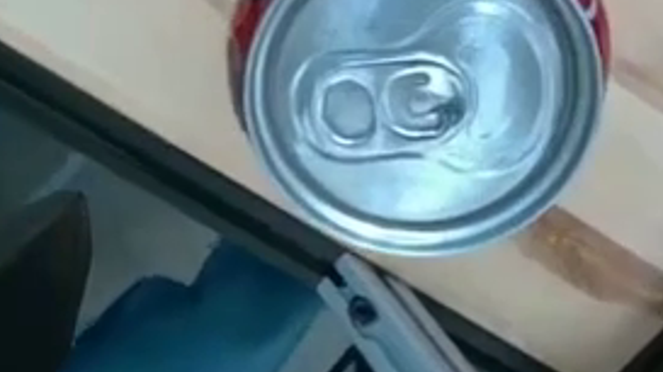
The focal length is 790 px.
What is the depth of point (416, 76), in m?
0.124
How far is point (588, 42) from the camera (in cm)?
12.2
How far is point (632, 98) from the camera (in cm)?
25.2
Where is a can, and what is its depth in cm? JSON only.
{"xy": [416, 52], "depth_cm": 12.3}
